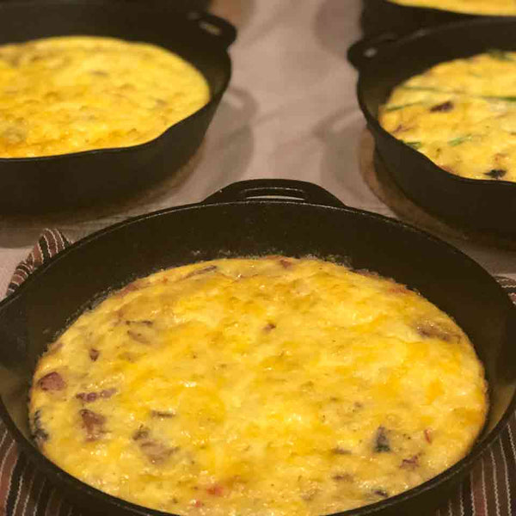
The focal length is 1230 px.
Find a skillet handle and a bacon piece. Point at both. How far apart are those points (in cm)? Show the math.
Skillet handle: at (274, 193), depth: about 90.7 cm
Bacon piece: at (156, 451), depth: about 74.4 cm
Gap across the image: about 18.0 cm
Depth gap = 90.7 - 74.4 = 16.3 cm
Distance = sqrt(gap across the image^2 + depth gap^2) = sqrt(18.0^2 + 16.3^2) = 24.3 cm
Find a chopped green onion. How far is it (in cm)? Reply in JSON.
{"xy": [422, 89], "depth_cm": 109.7}
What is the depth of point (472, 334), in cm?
82.2
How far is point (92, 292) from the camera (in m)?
0.860
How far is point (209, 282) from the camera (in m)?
0.866
